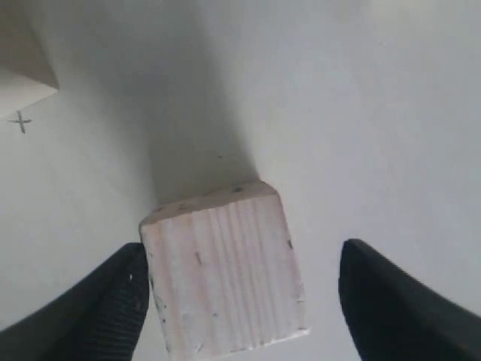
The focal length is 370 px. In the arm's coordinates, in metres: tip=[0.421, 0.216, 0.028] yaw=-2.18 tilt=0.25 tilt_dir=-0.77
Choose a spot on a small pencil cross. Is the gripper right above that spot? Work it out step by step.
Small pencil cross: pixel (22, 121)
Going straight down, the gripper lands at: (243, 267)
Offset right in the image ≈ -0.094 m
Offset up in the image ≈ 0.045 m
Image right, in the arm's axes = (cos(yaw), sin(yaw)) = (cos(-2.18), sin(-2.18)) = (-0.572, -0.820)
Image up, in the arm's axes = (-sin(yaw), cos(yaw)) = (0.820, -0.572)
Move = offset right × image right + offset up × image up = -0.094 × (-0.572, -0.820) + 0.045 × (0.820, -0.572) = (0.091, 0.051) m
New position = tip + move = (0.421, 0.216) + (0.091, 0.051) = (0.512, 0.267) m
Length of the move = √(0.091² + 0.051²) = 0.104 m
Lined up (within 0.02 m)? 0.104 ≥ 0.02, so no
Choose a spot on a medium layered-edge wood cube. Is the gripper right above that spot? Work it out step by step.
Medium layered-edge wood cube: pixel (225, 272)
Going straight down, the gripper lands at: (243, 267)
Offset right in the image ≈ -0.006 m
Offset up in the image ≈ -0.002 m
Image right, in the arm's axes = (cos(yaw), sin(yaw)) = (cos(-2.18), sin(-2.18)) = (-0.572, -0.820)
Image up, in the arm's axes = (-sin(yaw), cos(yaw)) = (0.820, -0.572)
Move = offset right × image right + offset up × image up = -0.006 × (-0.572, -0.820) + (-0.002) × (0.820, -0.572) = (0.002, 0.006) m
New position = tip + move = (0.421, 0.216) + (0.002, 0.006) = (0.423, 0.222) m
Length of the move = √(0.002² + 0.006²) = 0.006 m
Lined up (within 0.02 m)? 0.006 < 0.02, so yes
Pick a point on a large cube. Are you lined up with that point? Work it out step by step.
Large cube: pixel (23, 76)
Going straight down, the gripper lands at: (243, 267)
Offset right in the image ≈ -0.078 m
Offset up in the image ≈ 0.060 m
Image right, in the arm's axes = (cos(yaw), sin(yaw)) = (cos(-2.18), sin(-2.18)) = (-0.572, -0.820)
Image up, in the arm's axes = (-sin(yaw), cos(yaw)) = (0.820, -0.572)
Move = offset right × image right + offset up × image up = -0.078 × (-0.572, -0.820) + 0.060 × (0.820, -0.572) = (0.094, 0.030) m
New position = tip + move = (0.421, 0.216) + (0.094, 0.030) = (0.515, 0.246) m
Length of the move = √(0.094² + 0.030²) = 0.099 m
Lined up (within 0.02 m)? 0.099 ≥ 0.02, so no
